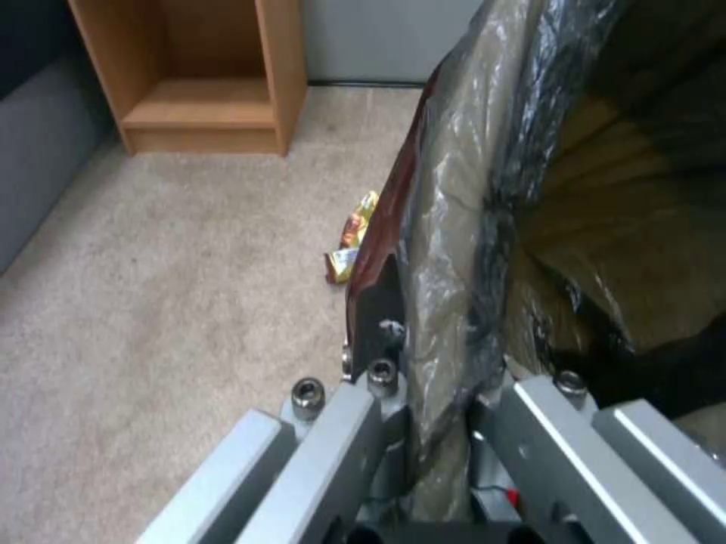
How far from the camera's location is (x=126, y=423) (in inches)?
19.87

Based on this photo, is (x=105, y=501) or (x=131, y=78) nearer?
(x=105, y=501)

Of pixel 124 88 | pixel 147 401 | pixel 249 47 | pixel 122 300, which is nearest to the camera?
pixel 147 401

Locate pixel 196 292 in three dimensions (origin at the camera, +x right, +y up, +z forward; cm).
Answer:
(-28.9, -1.8, 64.2)

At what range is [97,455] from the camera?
48.0 cm

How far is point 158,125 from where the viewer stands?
86.0 centimetres

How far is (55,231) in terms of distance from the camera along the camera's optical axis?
2.441 ft

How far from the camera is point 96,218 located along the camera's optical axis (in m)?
0.765

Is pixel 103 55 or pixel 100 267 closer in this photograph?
pixel 100 267

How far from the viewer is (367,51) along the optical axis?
1.047 m

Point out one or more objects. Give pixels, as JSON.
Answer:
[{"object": "snack wrapper", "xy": [352, 236]}]

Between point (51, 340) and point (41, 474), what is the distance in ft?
0.623

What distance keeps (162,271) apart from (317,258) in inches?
11.06

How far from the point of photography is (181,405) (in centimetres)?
51.9

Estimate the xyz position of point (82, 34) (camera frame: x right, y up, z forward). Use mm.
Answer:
(-572, 376, 749)

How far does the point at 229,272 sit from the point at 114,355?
0.199m

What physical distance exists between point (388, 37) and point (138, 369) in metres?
0.863

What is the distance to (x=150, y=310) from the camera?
2.039 feet
